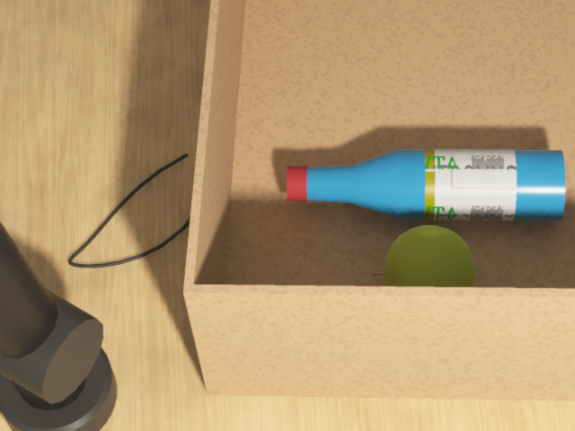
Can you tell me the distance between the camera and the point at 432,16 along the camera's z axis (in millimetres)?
1301

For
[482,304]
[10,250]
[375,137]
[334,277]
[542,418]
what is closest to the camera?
[10,250]

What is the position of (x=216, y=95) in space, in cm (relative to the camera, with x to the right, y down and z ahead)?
(-5.6, -9.6, 109.5)

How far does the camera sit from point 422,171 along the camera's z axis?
113.6cm

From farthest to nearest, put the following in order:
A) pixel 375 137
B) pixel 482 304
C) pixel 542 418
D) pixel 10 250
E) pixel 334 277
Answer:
pixel 375 137 > pixel 334 277 > pixel 542 418 > pixel 482 304 > pixel 10 250

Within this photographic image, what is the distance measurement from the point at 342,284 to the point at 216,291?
21.2 centimetres

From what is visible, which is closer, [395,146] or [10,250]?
[10,250]

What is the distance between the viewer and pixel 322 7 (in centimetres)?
131.4

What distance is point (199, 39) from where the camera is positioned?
1.305 meters

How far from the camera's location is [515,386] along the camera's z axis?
106.8 cm

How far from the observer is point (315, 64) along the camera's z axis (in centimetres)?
127.8

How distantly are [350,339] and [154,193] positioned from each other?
282 mm

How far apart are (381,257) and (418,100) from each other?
170mm

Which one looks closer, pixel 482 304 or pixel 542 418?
pixel 482 304

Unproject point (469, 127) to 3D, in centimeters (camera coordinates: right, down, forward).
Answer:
(16.4, -8.0, 123.0)

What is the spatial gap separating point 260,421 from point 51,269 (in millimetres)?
233

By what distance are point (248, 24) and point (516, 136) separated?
11.01 inches

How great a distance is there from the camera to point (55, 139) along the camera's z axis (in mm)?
1250

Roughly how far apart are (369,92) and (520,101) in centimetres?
13.7

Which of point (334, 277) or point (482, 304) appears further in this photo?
point (334, 277)

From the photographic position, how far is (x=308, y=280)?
1.154m

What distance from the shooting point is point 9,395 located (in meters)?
1.075

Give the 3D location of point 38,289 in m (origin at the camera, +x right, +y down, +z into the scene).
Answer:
(-0.172, 0.051, 0.945)
